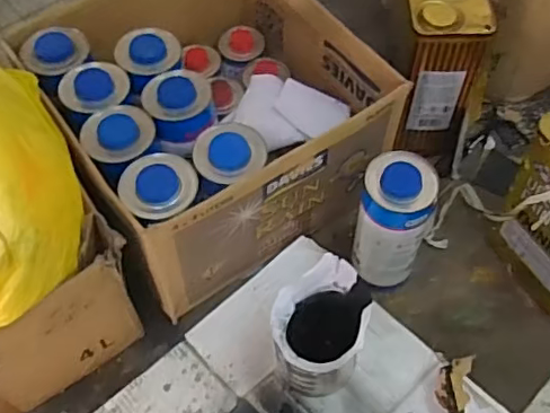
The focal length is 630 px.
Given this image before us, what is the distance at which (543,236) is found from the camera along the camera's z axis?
749 mm

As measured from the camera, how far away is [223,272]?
0.803m

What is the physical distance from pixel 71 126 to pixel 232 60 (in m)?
0.334

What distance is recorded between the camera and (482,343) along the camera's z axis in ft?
2.648

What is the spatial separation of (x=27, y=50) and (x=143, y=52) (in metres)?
0.144

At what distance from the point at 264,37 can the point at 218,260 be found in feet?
1.309

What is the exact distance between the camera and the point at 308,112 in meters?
0.853

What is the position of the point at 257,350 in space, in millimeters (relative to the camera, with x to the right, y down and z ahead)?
(-21, 177, 786)

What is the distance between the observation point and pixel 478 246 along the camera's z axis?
87.0 centimetres

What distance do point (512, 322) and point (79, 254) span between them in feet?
1.785

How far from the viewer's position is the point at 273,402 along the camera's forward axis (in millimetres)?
755

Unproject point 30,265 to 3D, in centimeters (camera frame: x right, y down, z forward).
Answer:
(-20.7, 5.0, 54.9)

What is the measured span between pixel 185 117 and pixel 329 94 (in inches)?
9.69

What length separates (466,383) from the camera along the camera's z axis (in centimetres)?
75.9

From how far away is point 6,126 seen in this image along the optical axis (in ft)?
1.929

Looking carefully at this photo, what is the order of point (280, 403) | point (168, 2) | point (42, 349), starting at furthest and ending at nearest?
point (168, 2)
point (280, 403)
point (42, 349)

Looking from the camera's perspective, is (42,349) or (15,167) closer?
(15,167)

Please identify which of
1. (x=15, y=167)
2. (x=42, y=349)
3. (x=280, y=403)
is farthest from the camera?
(x=280, y=403)

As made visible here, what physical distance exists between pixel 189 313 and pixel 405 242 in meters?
0.287

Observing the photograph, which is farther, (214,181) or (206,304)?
(206,304)

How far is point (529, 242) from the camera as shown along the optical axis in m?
0.781

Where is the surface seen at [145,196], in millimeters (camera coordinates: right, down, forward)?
(-137, -10, 680)

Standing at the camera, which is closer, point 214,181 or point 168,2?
point 214,181
